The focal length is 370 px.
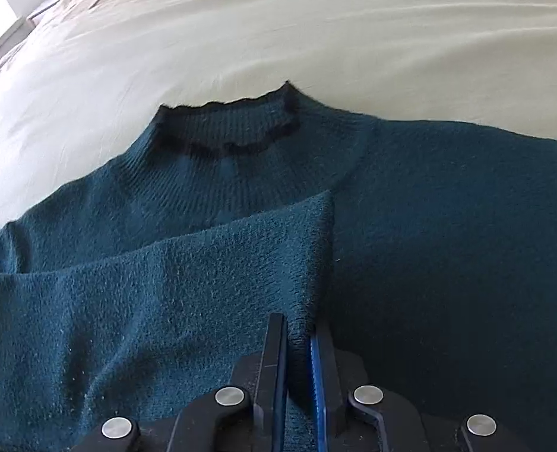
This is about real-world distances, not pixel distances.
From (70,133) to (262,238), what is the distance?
24.2cm

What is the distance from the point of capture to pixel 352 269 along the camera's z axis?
15.0 centimetres

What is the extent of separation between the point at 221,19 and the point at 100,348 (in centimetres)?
32.0

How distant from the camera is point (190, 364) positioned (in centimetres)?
13.7

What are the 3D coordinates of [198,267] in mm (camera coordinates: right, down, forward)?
(-35, 18, 158)

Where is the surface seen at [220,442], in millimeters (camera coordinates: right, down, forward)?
(-13, 46, 68)

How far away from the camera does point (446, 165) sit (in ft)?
0.54

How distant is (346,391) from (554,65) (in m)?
0.26

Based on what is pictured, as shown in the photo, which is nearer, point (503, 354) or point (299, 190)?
point (503, 354)

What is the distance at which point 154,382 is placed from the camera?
139 mm

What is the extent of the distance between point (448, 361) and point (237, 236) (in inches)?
3.94

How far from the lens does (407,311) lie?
136 millimetres

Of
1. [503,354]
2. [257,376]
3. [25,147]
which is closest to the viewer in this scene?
[257,376]

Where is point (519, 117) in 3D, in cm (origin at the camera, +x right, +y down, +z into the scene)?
(14.0, -6.5, 17.6)

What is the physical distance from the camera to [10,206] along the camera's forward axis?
0.26 metres

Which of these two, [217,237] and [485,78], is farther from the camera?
[485,78]

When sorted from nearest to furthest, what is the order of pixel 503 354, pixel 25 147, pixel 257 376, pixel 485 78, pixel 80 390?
pixel 257 376, pixel 503 354, pixel 80 390, pixel 485 78, pixel 25 147

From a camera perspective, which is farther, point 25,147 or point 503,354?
point 25,147

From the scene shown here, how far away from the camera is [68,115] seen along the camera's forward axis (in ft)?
1.02

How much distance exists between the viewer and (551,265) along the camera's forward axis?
0.411ft

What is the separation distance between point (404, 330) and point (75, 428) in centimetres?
15.9

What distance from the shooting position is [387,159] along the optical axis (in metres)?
0.18

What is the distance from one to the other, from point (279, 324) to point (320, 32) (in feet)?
0.81
